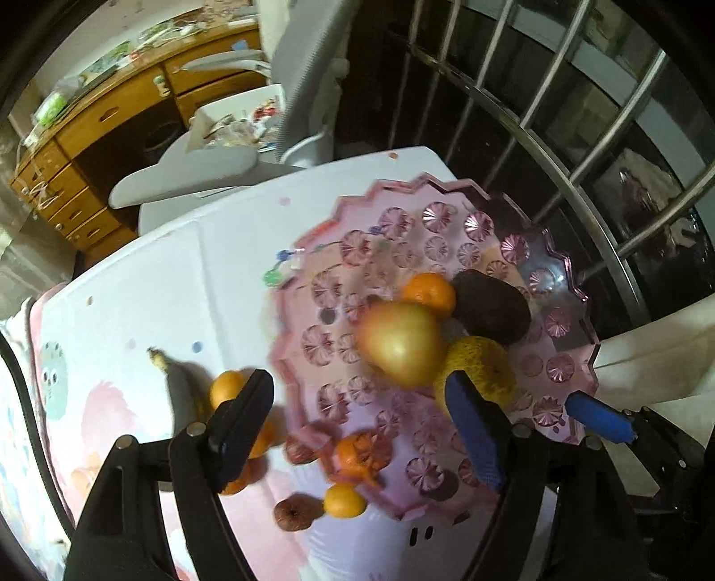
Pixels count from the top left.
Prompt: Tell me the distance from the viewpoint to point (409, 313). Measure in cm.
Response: Around 18 centimeters.

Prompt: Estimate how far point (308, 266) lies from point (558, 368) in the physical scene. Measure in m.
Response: Around 0.24 meters.

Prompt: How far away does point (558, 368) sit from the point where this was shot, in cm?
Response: Around 20 centimeters.

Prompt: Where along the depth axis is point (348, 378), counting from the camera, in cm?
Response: Around 20 centimeters.

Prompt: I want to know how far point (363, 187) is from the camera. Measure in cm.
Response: Around 30 centimeters.

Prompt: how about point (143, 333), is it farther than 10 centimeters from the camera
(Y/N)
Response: Y.

